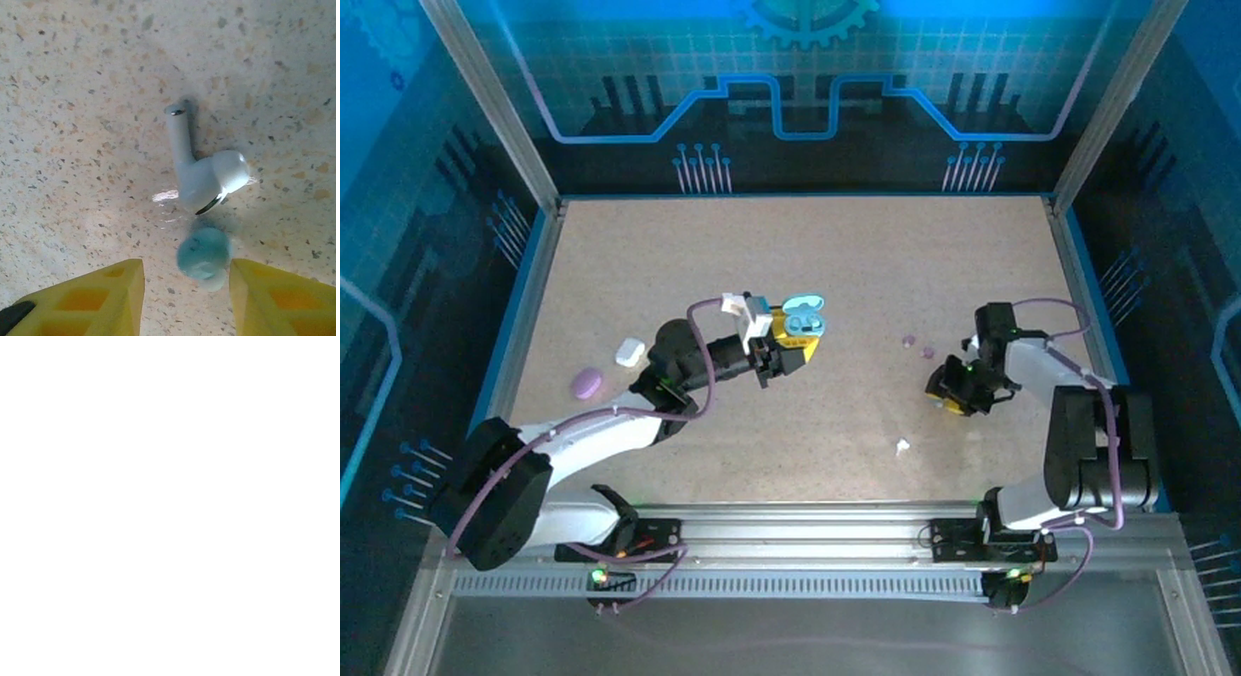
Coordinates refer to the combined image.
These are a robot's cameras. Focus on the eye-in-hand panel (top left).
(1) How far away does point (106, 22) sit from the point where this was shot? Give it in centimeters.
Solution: Approximately 8.0 cm.
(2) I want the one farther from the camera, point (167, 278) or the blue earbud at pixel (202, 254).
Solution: Point (167, 278).
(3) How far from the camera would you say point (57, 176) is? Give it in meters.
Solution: Approximately 0.120 m.
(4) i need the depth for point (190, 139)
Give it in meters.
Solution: Approximately 0.087 m.
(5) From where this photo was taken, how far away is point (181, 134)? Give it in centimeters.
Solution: Approximately 8.4 cm.
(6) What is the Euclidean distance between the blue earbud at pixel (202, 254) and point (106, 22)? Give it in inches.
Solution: Approximately 3.1 in.
